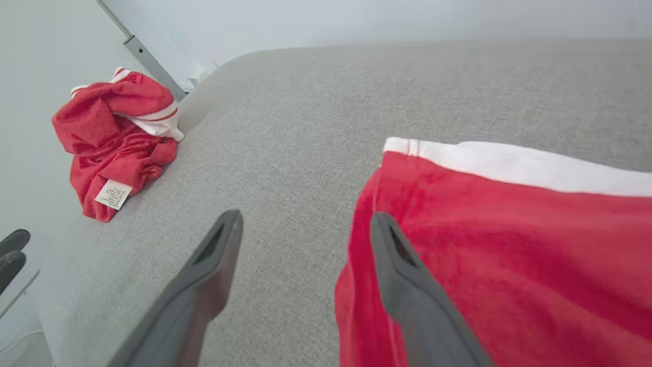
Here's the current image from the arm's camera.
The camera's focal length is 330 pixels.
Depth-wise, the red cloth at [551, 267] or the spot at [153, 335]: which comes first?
The spot at [153, 335] is closest.

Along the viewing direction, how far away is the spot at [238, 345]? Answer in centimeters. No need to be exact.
About 20 centimeters.

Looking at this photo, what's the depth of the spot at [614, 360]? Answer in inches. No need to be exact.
About 5 inches.

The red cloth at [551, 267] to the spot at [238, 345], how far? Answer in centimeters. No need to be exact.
approx 18 centimeters

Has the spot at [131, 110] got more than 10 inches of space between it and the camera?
Yep.

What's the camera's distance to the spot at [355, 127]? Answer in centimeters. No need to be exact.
That's 27 centimeters.

